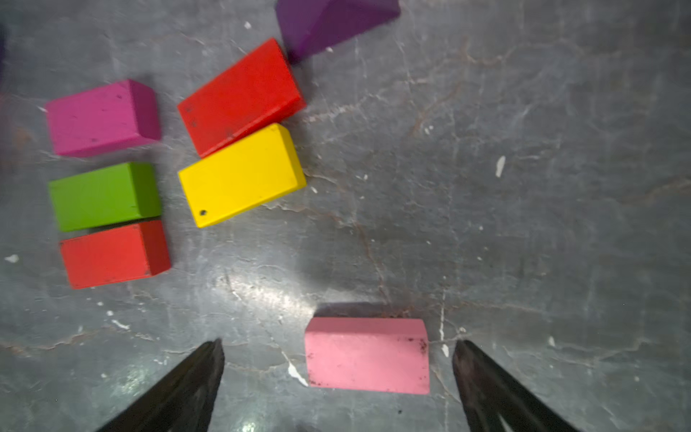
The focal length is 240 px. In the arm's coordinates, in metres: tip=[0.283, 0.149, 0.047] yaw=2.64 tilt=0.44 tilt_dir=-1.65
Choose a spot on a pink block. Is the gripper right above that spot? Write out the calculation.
Pink block: at (366, 355)
Spot straight below the gripper: (351, 315)
Gap right in the image ~ 0.008 m
Gap up in the image ~ -0.015 m
Image right, in the arm's axes = (cos(yaw), sin(yaw)) = (cos(2.64), sin(2.64)) = (-0.877, 0.481)
Image up, in the arm's axes = (-sin(yaw), cos(yaw)) = (-0.481, -0.877)
Move = gap right * image right + gap up * image up = 0.008 * (-0.877, 0.481) + (-0.015) * (-0.481, -0.877) = (0.000, 0.017) m
Goal = tip + move = (0.283, 0.149) + (0.000, 0.017) = (0.283, 0.166) m
Length of the move = sqrt(0.000**2 + 0.017**2) = 0.017 m
Lined up (within 0.02 m)? 0.017 < 0.02, so yes
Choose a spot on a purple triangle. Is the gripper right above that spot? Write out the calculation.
Purple triangle: at (337, 22)
Spot straight below the gripper: (351, 315)
Gap right in the image ~ -0.005 m
Gap up in the image ~ 0.128 m
Image right, in the arm's axes = (cos(yaw), sin(yaw)) = (cos(2.64), sin(2.64)) = (-0.877, 0.481)
Image up, in the arm's axes = (-sin(yaw), cos(yaw)) = (-0.481, -0.877)
Move = gap right * image right + gap up * image up = -0.005 * (-0.877, 0.481) + 0.128 * (-0.481, -0.877) = (-0.057, -0.115) m
Goal = tip + move = (0.283, 0.149) + (-0.057, -0.115) = (0.226, 0.034) m
Length of the move = sqrt((-0.057)**2 + (-0.115)**2) = 0.128 m
Lined up (within 0.02 m)? 0.128 >= 0.02, so no
